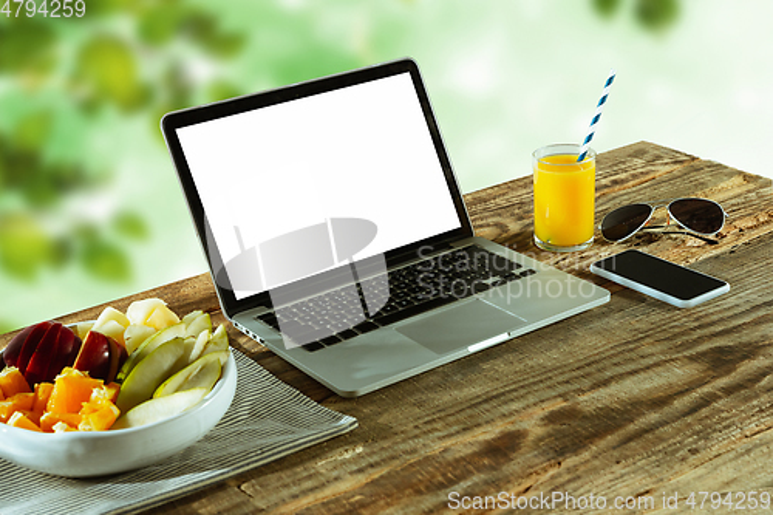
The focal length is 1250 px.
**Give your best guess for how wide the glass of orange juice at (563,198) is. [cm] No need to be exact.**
around 6 cm

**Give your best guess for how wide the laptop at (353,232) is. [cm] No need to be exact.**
around 30 cm

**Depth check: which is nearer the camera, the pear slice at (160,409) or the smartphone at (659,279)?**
the pear slice

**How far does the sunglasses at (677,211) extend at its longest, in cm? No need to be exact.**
around 14 cm

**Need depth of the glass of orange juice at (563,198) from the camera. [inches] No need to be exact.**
around 53 in

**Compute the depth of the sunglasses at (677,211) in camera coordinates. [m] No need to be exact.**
around 1.39 m

